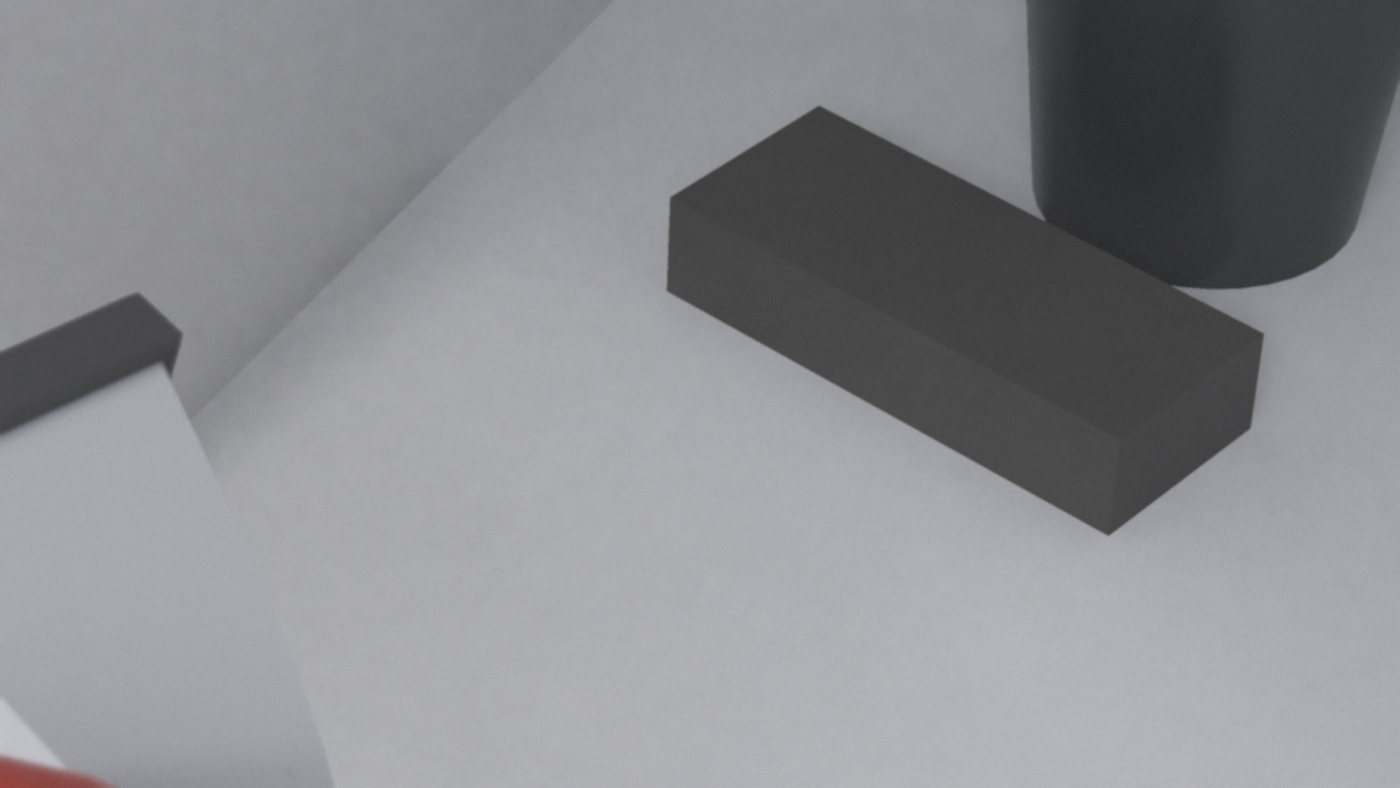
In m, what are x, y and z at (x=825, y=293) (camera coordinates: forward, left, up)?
(0.696, -0.020, 0.016)

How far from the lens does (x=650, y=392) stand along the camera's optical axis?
70.1 cm

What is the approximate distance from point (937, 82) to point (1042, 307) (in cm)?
9.7

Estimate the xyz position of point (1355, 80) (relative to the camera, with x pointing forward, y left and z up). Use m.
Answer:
(0.705, -0.107, 0.051)

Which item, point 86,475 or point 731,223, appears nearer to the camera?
point 86,475

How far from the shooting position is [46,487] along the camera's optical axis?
0.30 m

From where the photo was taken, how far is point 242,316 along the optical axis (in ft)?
2.28

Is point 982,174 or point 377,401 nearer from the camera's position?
point 377,401

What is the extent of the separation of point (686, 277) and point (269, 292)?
0.07m

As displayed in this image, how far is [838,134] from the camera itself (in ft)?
2.39

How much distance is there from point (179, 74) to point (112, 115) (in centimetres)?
1.8

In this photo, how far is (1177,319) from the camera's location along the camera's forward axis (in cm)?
68.9

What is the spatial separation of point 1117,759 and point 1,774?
0.39 meters

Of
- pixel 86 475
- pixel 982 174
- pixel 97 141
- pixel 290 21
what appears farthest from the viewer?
pixel 982 174

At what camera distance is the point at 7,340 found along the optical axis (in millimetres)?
629

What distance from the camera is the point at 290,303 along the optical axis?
2.332ft

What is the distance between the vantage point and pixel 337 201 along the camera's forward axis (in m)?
0.71

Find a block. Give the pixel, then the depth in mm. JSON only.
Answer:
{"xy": [965, 317], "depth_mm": 688}
